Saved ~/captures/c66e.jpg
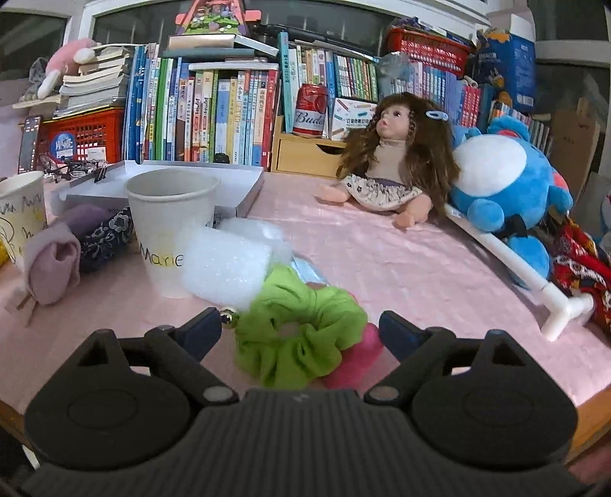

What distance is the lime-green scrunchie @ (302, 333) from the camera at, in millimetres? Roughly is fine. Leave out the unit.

160

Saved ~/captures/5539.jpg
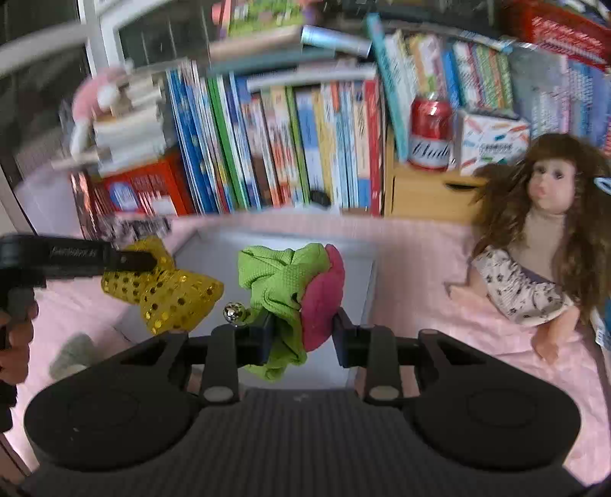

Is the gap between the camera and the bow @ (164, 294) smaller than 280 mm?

yes

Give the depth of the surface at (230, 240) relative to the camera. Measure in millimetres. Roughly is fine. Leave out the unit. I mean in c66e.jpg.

174

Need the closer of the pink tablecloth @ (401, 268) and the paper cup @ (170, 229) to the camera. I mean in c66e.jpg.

paper cup

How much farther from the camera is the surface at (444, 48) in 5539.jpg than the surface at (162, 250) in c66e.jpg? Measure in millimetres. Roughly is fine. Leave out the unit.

135

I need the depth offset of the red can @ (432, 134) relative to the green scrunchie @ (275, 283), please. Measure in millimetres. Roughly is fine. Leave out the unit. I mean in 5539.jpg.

218

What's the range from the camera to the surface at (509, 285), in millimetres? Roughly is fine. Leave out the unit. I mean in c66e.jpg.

292

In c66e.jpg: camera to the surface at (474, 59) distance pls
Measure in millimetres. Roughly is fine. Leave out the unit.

568

